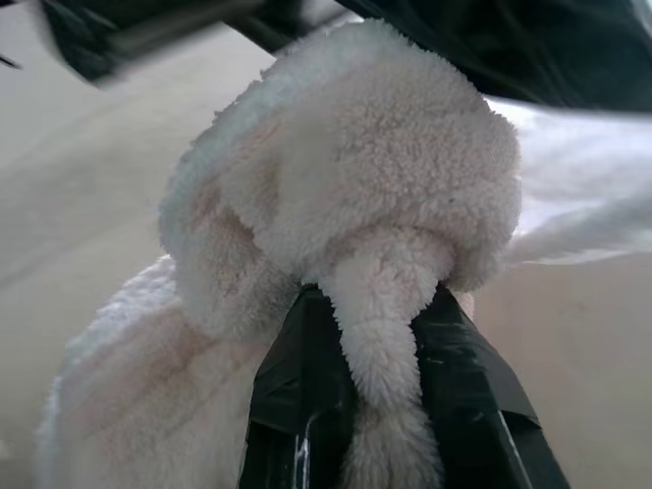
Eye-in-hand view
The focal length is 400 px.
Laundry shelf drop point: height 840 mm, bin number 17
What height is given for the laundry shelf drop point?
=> The drop point height is 840 mm.
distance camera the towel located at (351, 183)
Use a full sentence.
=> The towel located at (351, 183) is at a depth of 6.4cm.
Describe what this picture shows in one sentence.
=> A fluffy, pale cloth is bunched up between two black gripper fingers in front of a pale, blurry background.
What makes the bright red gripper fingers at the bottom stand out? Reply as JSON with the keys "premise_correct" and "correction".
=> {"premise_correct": false, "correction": "The gripper fingers at the bottom are black, not bright red."}
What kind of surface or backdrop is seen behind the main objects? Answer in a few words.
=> A plain, pale, blurry surface
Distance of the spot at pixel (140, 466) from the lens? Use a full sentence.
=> Looking through the camera, the spot at pixel (140, 466) is about 8.2cm away.
